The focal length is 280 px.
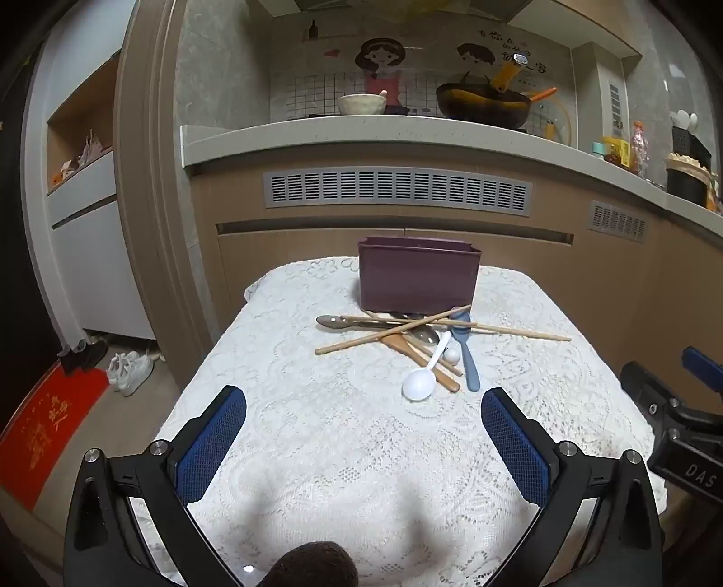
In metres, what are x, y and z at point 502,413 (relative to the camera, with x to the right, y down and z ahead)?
(0.053, 0.041, 0.089)

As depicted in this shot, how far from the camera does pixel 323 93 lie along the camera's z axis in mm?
868

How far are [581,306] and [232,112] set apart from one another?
47.18 inches

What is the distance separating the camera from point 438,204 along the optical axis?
543 mm

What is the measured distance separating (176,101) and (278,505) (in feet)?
2.44

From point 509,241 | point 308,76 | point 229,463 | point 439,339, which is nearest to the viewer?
point 229,463

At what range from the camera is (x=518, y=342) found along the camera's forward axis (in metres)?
0.37

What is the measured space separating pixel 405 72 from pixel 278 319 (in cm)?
106.0

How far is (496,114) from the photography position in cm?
56.9

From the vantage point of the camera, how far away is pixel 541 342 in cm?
36.3

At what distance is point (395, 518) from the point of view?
17.3 centimetres

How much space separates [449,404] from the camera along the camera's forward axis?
278mm

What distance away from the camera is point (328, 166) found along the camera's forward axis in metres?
0.52

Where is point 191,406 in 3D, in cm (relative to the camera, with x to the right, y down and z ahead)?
(-20.0, 11.9, 26.7)

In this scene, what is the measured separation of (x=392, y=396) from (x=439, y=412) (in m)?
0.06

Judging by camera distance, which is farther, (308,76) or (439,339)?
(308,76)

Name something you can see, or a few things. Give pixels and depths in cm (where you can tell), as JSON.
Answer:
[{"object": "metal spoon", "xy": [334, 322], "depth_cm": 40.3}, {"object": "lace tablecloth", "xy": [343, 451]}]

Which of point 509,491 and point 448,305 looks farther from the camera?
point 448,305
